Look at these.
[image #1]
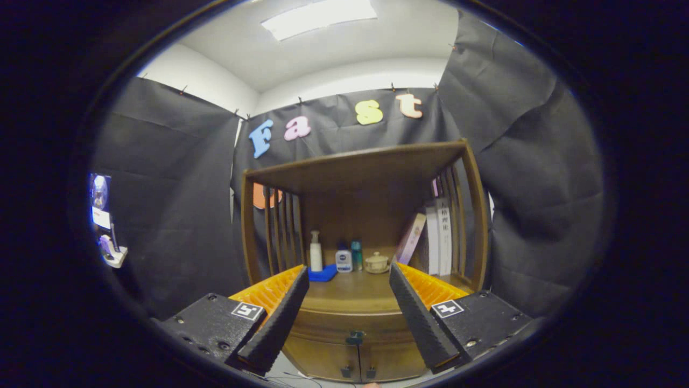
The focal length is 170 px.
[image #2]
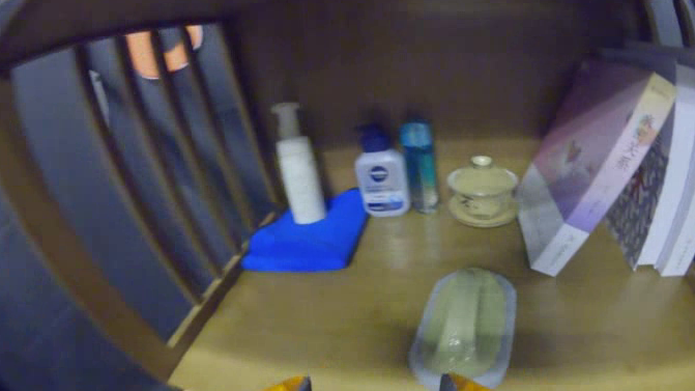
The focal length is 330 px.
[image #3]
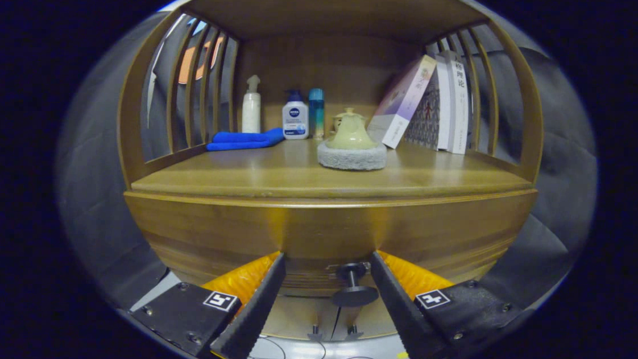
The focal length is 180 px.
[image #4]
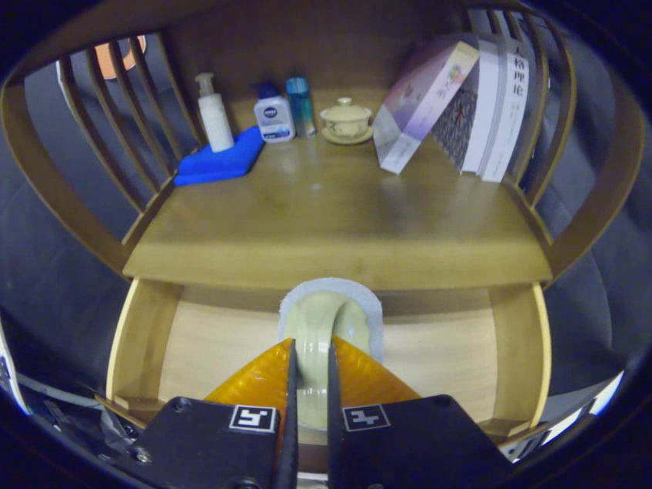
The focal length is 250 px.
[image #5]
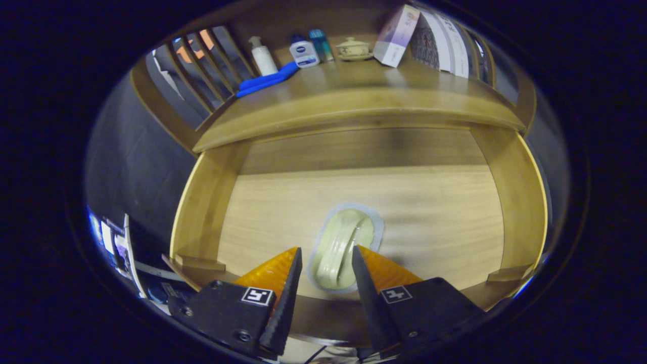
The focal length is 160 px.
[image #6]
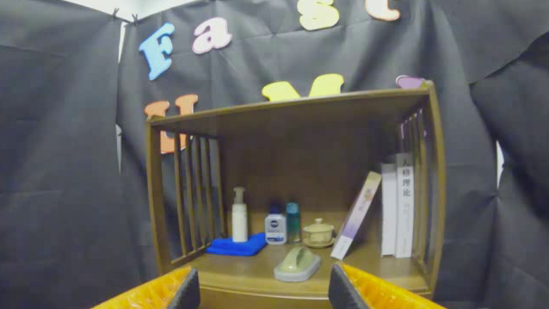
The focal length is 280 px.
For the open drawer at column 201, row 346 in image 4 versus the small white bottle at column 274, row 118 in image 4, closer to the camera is the open drawer.
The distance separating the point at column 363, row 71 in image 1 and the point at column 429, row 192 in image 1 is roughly 213.9 cm.
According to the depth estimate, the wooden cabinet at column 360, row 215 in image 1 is 66.2 cm from the camera.
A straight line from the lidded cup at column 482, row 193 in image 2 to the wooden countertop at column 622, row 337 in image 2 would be 22.1 cm long.
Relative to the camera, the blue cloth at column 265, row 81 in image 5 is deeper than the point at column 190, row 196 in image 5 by 7.9 cm.
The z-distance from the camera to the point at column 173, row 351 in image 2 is 26.2 cm.
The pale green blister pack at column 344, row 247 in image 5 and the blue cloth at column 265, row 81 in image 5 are 39.9 cm apart.
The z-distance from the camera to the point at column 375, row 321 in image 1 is 26.2 cm.
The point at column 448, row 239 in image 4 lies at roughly 23.8 cm from the camera.
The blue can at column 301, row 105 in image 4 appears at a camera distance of 35.3 cm.
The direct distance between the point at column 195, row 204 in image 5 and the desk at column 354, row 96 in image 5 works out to 30.2 cm.
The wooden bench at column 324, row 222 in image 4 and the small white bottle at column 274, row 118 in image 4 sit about 25.1 cm from each other.
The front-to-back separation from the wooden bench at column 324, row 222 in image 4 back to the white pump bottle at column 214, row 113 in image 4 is 7.2 cm.
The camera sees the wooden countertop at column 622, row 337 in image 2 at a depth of 17.7 cm.
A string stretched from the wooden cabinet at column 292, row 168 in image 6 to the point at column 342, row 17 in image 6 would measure 91.1 cm.
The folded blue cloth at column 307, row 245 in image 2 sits 37.0 cm from the camera.
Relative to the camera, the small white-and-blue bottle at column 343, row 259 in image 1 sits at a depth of 60.5 cm.
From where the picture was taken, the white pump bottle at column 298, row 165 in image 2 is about 42.2 cm away.
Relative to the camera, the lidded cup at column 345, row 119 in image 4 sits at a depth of 32.8 cm.
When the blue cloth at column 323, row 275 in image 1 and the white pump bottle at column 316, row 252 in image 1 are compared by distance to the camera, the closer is the blue cloth.
